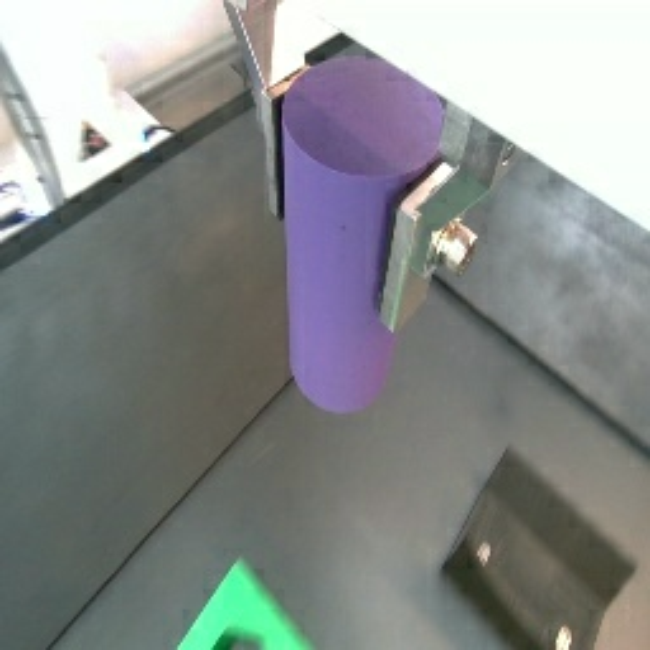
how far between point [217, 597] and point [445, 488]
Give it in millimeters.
230 millimeters

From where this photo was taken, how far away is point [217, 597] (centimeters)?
30.5 centimeters

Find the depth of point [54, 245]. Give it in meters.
0.320 meters

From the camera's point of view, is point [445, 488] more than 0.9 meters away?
No

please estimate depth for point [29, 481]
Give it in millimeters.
316 millimeters

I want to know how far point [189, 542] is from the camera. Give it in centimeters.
37.1 centimeters

